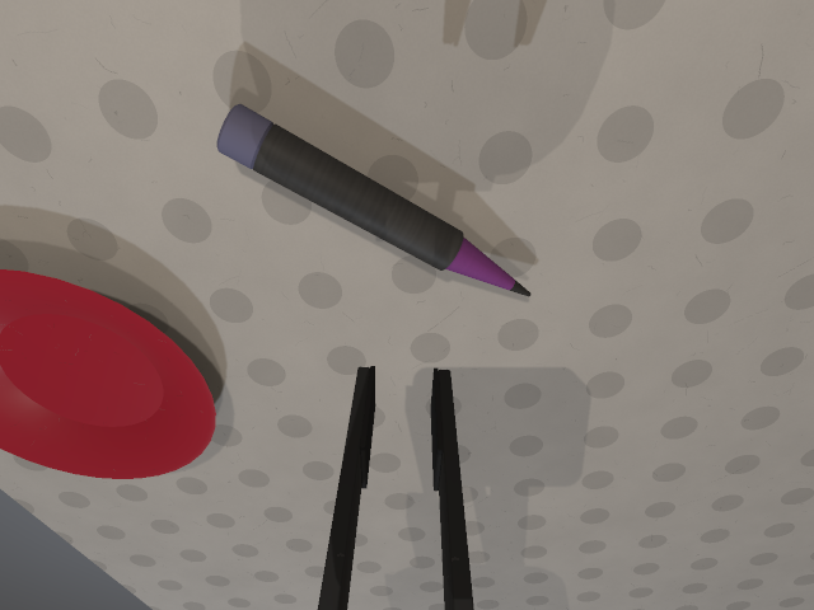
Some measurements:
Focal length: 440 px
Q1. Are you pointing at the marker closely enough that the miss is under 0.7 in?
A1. No

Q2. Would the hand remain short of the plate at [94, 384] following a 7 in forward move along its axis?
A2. No

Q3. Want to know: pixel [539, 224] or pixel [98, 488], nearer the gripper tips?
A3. Pixel [539, 224]

